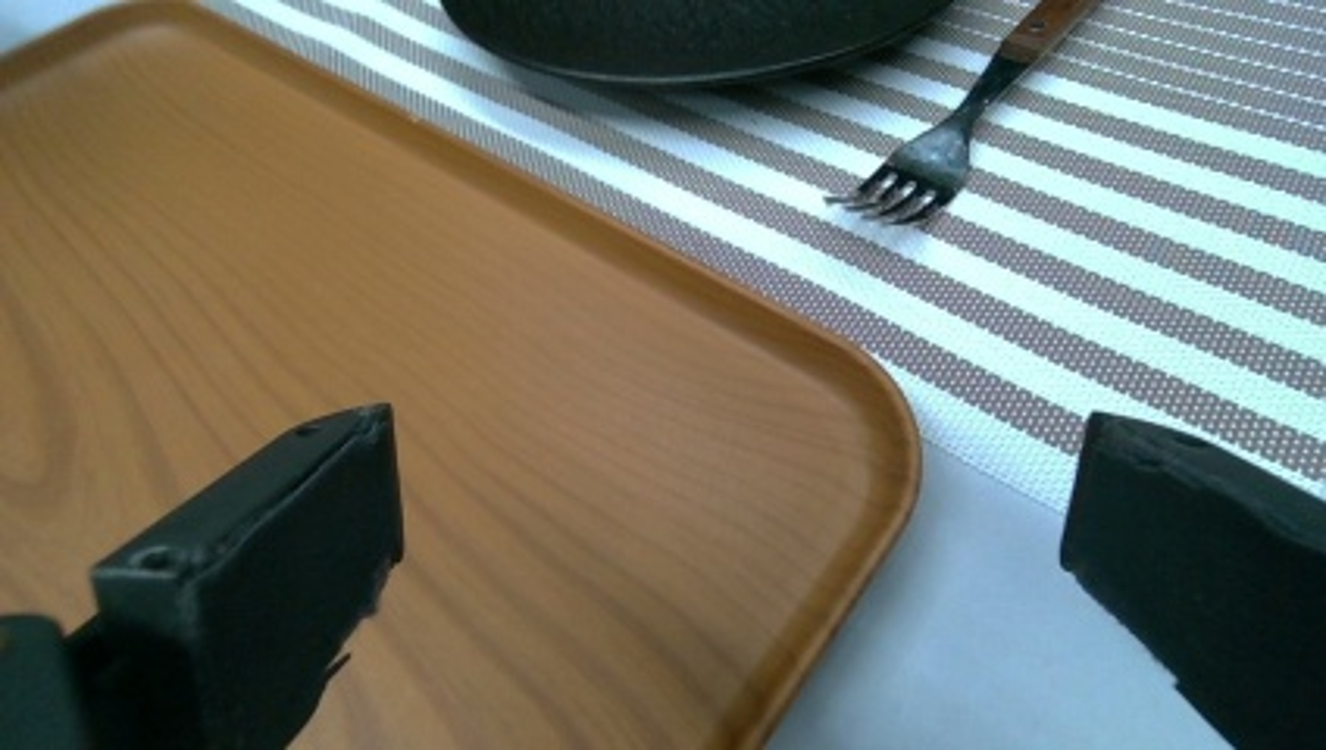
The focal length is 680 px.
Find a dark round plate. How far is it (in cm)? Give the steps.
Pixel: (642, 42)
Endpoints: (476, 42), (892, 42)
Size in pixels = 892 − 476 = 416 px
Real size ≈ 13.6 cm
Depth = focal length × real size / size in pixels = 680 × 13.6 / 416 = 22.2 cm
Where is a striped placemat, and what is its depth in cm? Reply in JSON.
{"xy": [1108, 289], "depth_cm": 17.6}
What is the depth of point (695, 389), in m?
0.17
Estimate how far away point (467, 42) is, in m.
0.27
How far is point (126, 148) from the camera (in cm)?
24.8
